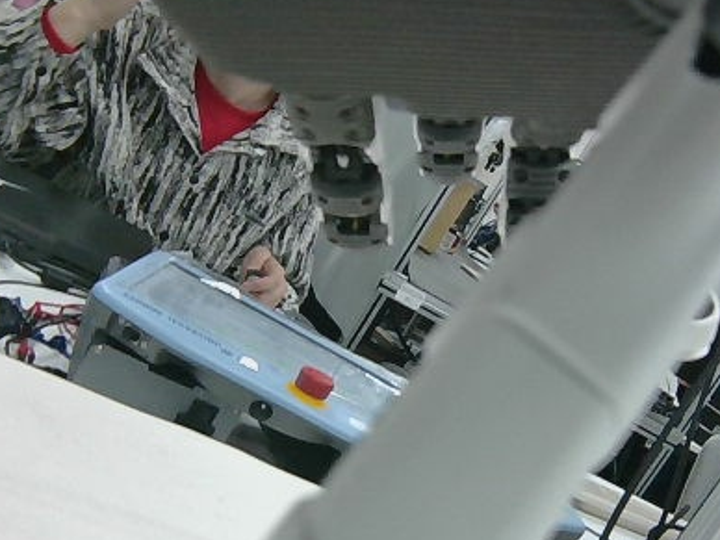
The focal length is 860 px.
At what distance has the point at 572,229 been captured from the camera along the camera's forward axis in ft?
0.206

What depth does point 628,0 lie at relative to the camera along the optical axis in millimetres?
76

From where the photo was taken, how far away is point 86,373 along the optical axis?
638 mm

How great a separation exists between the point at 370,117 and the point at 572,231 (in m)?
0.090

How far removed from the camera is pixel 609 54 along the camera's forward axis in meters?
0.084

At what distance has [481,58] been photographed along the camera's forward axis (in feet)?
0.285

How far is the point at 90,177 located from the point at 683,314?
1.200 meters

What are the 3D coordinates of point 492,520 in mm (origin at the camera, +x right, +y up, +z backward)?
(9, -18, -60)

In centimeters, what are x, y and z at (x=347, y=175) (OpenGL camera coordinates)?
(-0.2, 2.0, -18.1)

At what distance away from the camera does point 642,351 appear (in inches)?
2.40

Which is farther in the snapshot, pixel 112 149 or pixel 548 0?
pixel 112 149

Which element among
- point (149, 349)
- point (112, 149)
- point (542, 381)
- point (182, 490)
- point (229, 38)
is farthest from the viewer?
point (112, 149)

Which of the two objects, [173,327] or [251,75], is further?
[173,327]

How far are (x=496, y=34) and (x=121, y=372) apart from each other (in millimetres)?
593

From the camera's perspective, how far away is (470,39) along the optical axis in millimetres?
85

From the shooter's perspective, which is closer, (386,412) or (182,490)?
(386,412)

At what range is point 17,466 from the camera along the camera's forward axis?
381mm

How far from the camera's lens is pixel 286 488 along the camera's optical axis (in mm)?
499

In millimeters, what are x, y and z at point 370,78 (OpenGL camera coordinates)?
(1, 20, -92)

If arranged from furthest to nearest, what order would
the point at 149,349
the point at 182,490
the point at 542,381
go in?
the point at 149,349
the point at 182,490
the point at 542,381

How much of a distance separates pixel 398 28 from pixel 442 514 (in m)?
0.048

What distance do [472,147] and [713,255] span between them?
0.384ft

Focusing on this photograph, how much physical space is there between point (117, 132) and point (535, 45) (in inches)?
45.90
